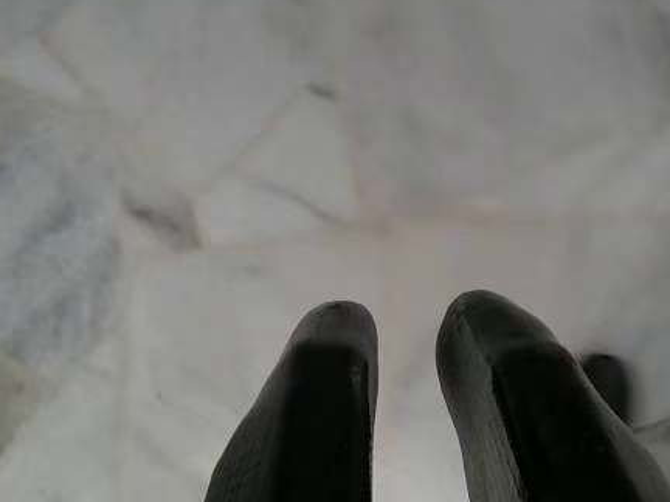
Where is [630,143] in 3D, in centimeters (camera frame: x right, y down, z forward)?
(31.7, -11.6, 66.6)

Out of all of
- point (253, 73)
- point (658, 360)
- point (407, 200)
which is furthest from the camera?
point (253, 73)

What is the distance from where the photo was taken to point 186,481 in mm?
751

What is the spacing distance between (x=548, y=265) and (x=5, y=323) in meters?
0.691

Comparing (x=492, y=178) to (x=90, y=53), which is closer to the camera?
(x=492, y=178)

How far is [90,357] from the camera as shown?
2.636ft

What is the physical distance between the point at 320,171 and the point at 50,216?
0.370 m

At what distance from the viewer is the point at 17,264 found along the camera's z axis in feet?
2.778

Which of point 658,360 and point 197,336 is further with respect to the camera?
point 197,336

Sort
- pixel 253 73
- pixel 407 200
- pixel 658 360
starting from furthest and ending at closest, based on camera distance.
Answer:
pixel 253 73, pixel 407 200, pixel 658 360

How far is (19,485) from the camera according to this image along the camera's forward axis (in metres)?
0.817

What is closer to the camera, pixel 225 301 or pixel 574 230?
pixel 574 230

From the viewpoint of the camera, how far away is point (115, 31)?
0.852m

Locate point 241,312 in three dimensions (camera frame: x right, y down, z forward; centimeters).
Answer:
(-11.1, 7.3, 75.2)

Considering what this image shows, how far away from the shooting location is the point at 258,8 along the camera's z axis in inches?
32.00

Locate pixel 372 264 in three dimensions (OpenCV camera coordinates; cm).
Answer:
(4.3, 1.5, 71.4)

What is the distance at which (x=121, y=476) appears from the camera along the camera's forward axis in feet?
2.545

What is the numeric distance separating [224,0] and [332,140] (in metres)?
0.247

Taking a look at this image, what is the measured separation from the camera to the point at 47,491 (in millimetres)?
804

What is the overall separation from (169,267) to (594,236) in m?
0.498

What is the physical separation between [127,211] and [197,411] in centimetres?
26.8

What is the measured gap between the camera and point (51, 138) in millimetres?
855

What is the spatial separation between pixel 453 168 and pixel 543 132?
106 mm
